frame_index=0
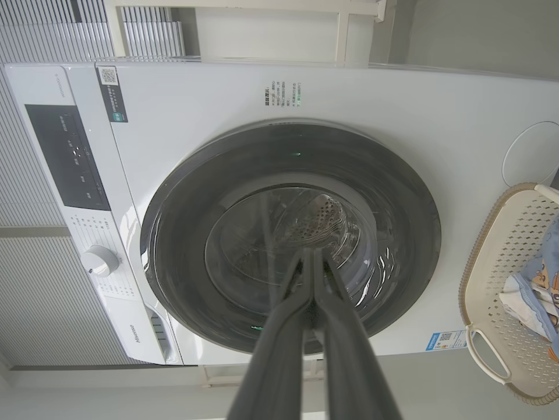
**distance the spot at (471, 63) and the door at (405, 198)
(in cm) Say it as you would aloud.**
Fifty-three centimetres

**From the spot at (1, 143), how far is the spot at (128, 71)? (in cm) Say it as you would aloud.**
One hundred thirty-seven centimetres

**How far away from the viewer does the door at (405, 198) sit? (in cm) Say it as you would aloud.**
Forty centimetres

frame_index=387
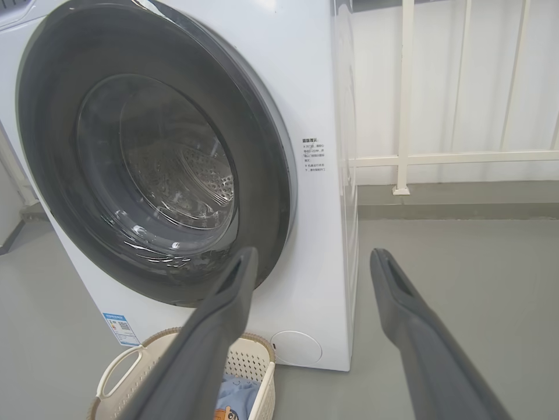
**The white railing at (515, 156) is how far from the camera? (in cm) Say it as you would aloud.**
One hundred seven centimetres

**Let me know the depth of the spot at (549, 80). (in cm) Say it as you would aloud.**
Ninety-seven centimetres

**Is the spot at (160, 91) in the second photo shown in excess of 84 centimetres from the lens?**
Nope

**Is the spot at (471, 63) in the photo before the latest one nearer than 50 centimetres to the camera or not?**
Nope

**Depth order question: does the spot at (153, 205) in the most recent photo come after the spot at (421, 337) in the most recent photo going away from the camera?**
Yep

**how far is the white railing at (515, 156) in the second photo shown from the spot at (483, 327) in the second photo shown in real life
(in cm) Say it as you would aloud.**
Eighty centimetres

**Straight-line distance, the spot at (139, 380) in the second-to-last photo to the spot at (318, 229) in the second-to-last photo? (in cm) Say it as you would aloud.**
Two hundred seventeen centimetres

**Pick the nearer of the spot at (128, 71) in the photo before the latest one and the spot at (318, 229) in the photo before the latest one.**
The spot at (128, 71) in the photo before the latest one

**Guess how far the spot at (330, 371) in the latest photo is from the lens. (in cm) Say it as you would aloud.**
Sixty centimetres

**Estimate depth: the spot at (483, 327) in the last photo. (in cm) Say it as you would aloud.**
Sixty-three centimetres

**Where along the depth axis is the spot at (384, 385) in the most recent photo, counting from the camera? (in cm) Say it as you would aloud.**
Fifty-five centimetres

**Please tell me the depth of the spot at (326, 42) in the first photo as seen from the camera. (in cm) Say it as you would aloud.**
One hundred nineteen centimetres

